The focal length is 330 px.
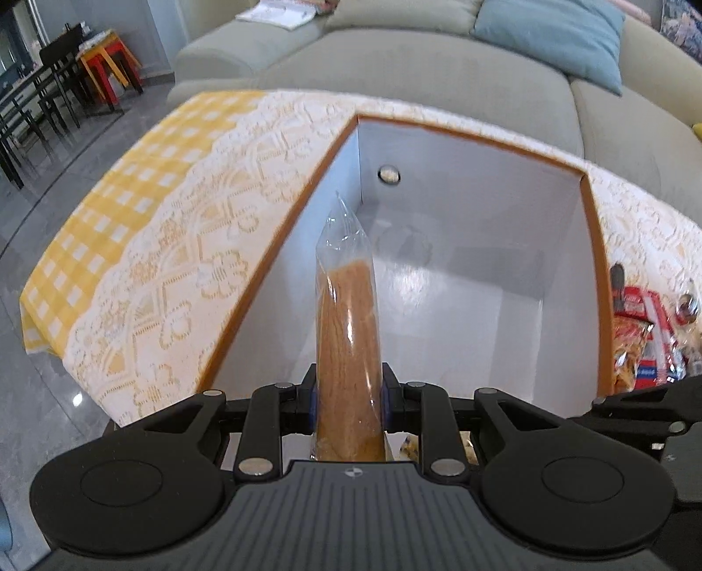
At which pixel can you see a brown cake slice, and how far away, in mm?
[347,334], 123 mm

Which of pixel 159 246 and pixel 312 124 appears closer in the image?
pixel 159 246

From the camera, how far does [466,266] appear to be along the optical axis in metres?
0.300

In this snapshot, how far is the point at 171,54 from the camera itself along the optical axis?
4.866ft

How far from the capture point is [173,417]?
0.258 feet

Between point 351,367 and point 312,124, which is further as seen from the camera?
point 312,124

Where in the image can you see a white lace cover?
(176, 246)

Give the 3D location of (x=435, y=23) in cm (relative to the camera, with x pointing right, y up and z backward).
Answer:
(21.8, 71.3, -62.5)

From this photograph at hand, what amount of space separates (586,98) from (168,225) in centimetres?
86.0

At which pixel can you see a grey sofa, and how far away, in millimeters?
(416, 75), 526 millimeters

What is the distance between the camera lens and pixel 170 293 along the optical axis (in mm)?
310

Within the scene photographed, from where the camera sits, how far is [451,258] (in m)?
0.306

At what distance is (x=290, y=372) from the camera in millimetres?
252

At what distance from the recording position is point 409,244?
0.316 metres

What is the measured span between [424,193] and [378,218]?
0.055 m

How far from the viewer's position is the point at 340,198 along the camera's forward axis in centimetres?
27.7

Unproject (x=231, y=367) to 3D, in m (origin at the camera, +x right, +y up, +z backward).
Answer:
(-0.067, -0.041, -0.168)

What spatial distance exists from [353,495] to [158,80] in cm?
259.0

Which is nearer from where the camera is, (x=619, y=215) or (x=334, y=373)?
(x=334, y=373)

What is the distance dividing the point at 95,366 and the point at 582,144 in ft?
2.637
